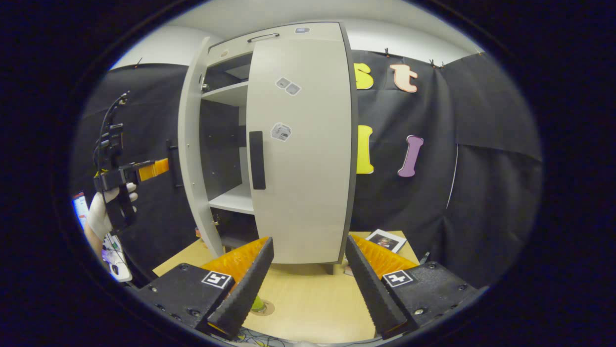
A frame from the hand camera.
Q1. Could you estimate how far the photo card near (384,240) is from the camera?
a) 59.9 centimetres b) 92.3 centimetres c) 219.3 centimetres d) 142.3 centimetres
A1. a) 59.9 centimetres

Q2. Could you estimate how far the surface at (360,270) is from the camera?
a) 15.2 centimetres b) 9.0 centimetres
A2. b) 9.0 centimetres

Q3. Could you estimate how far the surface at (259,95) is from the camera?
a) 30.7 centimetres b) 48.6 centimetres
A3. a) 30.7 centimetres

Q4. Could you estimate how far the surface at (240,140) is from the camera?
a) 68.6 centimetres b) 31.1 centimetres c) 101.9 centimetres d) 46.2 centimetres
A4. a) 68.6 centimetres

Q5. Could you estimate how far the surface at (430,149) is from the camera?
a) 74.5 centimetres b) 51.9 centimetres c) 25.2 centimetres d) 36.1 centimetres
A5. a) 74.5 centimetres

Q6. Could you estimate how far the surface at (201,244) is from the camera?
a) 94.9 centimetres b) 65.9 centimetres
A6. b) 65.9 centimetres

